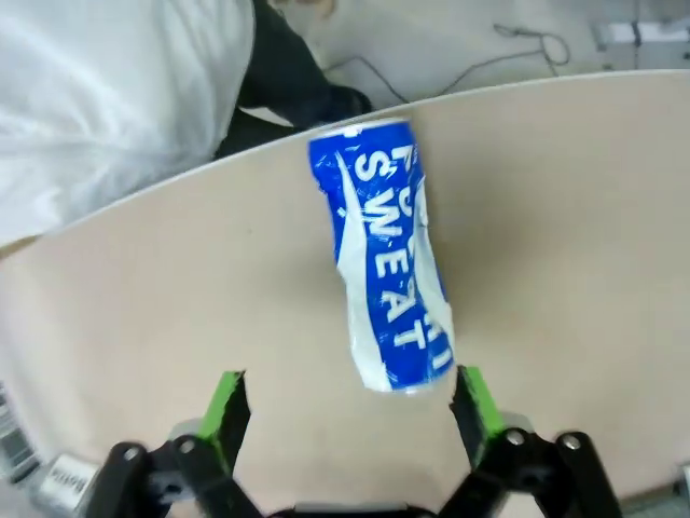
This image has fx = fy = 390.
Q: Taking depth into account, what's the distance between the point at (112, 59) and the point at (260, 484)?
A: 37.2 centimetres
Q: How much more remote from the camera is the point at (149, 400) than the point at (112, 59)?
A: 9.8 centimetres
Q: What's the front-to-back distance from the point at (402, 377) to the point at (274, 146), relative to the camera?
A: 4.4 centimetres
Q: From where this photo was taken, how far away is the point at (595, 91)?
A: 16.4 centimetres
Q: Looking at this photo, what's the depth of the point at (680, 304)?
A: 17.5 centimetres
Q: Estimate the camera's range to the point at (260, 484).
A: 30.9 centimetres
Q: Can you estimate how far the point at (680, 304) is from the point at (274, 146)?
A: 27.2 centimetres
